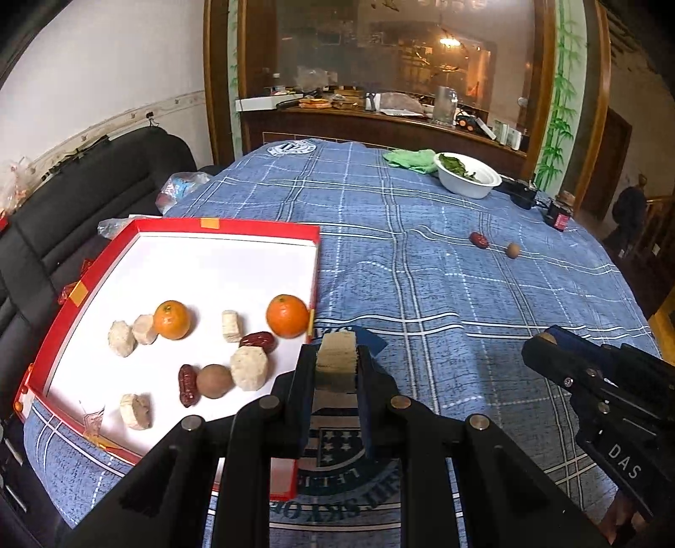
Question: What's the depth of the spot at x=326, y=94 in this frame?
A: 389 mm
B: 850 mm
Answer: B

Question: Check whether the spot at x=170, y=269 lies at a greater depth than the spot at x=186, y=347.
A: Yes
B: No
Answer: A

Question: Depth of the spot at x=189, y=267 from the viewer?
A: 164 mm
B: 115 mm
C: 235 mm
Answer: C

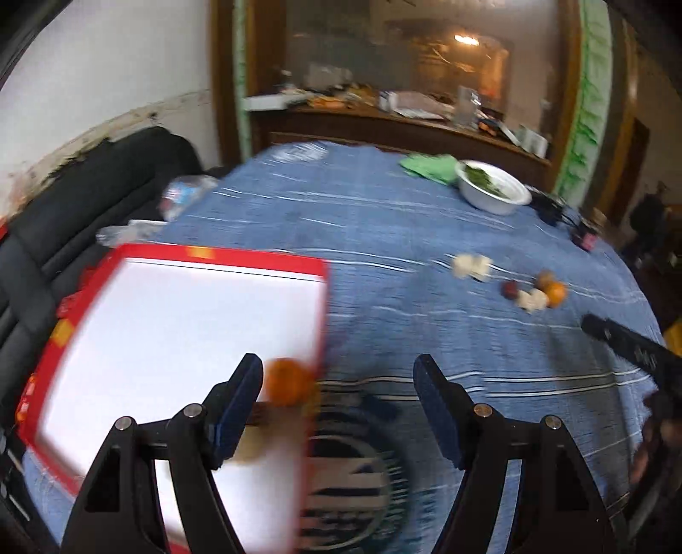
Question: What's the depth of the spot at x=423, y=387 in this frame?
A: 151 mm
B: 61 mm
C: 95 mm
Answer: C

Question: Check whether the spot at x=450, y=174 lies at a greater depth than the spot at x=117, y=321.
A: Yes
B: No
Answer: A

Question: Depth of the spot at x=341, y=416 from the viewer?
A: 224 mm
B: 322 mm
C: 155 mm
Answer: C

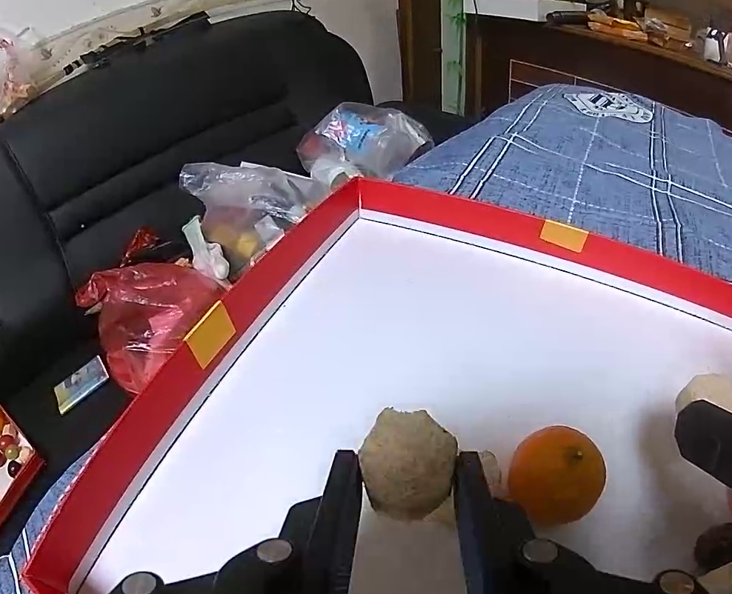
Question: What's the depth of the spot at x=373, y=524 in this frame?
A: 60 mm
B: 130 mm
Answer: B

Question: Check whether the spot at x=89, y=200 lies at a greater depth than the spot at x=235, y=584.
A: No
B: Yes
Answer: B

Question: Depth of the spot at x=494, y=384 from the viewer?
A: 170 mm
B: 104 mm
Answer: A

